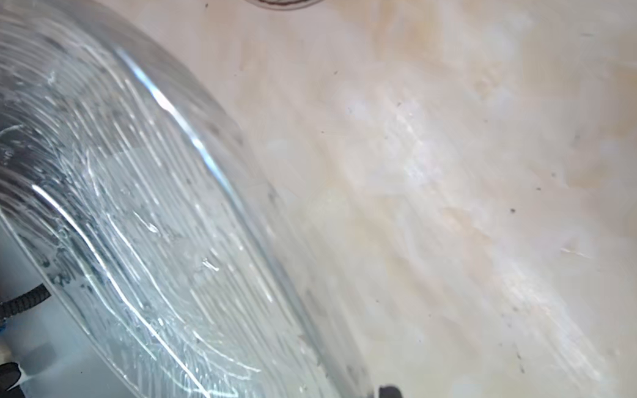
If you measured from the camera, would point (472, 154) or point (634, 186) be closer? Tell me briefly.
Point (634, 186), I think.

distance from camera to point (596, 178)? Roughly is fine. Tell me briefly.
Around 118 mm.

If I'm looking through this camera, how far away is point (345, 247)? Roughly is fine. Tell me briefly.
About 193 mm.

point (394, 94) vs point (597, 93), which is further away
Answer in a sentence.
I'd go with point (394, 94).

